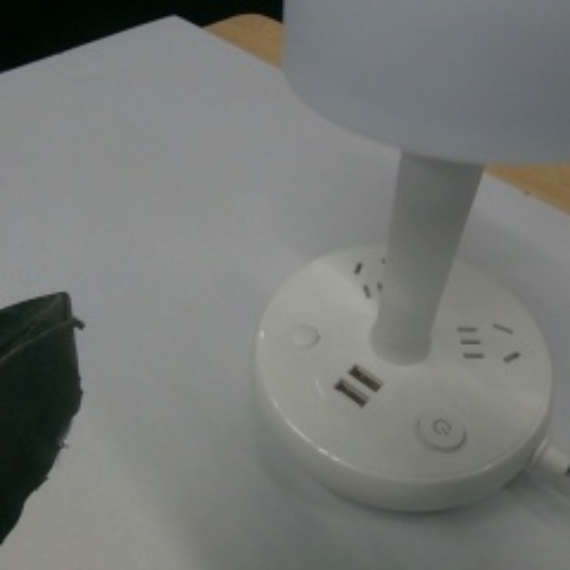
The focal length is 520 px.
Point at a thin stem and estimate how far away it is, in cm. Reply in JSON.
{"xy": [423, 255], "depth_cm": 15.9}
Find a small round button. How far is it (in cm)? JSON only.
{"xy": [305, 336], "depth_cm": 21.0}
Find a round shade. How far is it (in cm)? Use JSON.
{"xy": [502, 65], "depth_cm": 8.5}
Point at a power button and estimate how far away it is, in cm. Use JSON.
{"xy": [442, 431], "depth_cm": 17.8}
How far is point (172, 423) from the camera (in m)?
0.22
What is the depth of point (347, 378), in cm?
19.5
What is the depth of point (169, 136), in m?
0.37
